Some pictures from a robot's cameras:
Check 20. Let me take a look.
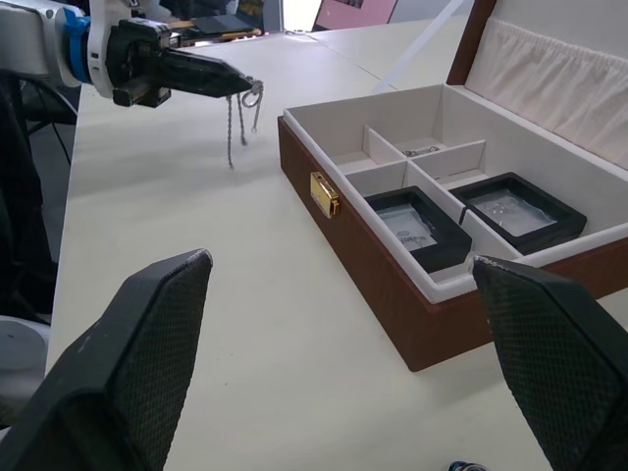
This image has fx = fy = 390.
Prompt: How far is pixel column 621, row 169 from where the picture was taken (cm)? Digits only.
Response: 25.4

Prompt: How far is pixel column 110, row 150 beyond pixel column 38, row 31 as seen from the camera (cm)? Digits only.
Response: 9.6

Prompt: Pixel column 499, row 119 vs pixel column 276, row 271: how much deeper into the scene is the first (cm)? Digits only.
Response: 6.2

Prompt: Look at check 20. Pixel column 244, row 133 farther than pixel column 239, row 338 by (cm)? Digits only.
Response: 19.4

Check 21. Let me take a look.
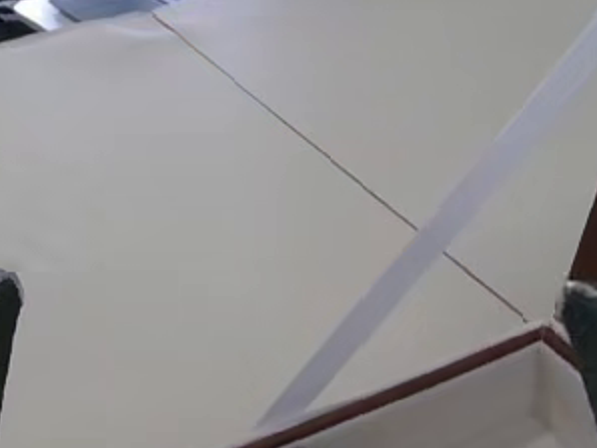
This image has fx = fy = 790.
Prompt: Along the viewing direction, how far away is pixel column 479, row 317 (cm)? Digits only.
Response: 29.3

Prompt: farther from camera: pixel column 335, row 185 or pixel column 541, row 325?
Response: pixel column 335, row 185

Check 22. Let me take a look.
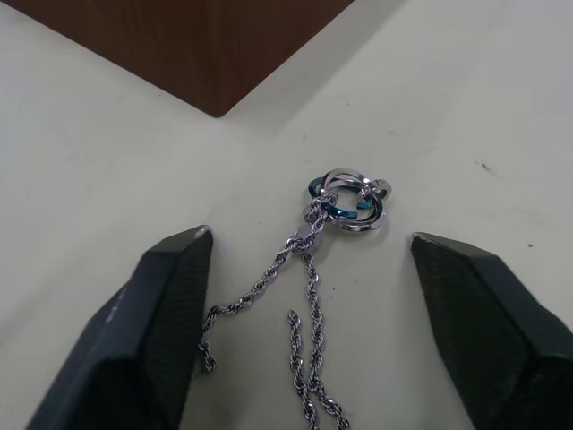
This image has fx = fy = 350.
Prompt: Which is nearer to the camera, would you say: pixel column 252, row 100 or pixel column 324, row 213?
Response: pixel column 324, row 213

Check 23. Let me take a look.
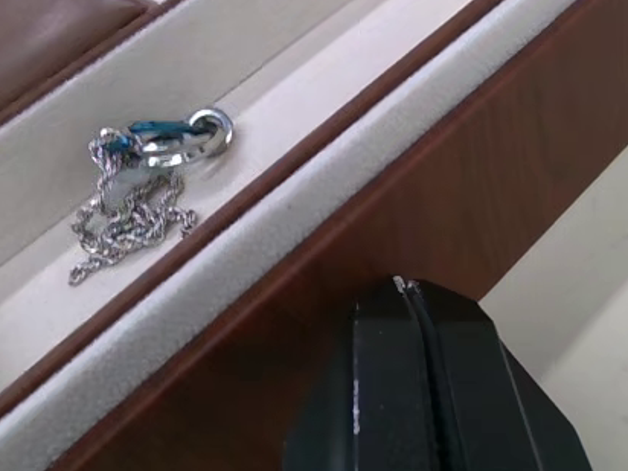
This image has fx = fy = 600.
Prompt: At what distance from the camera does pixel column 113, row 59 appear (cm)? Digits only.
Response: 13.5

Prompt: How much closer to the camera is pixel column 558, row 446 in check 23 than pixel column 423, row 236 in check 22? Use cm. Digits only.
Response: 3.9

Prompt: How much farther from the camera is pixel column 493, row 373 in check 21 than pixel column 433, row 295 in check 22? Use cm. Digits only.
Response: 10.4

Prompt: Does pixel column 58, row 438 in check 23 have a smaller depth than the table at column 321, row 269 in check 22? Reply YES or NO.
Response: YES

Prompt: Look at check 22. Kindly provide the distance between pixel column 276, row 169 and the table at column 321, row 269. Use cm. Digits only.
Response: 3.6

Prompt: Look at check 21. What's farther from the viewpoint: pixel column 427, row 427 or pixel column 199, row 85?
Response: pixel column 199, row 85

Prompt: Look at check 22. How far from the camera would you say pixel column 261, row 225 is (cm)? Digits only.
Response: 10.1

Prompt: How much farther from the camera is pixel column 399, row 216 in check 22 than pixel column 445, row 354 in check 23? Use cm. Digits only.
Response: 3.9

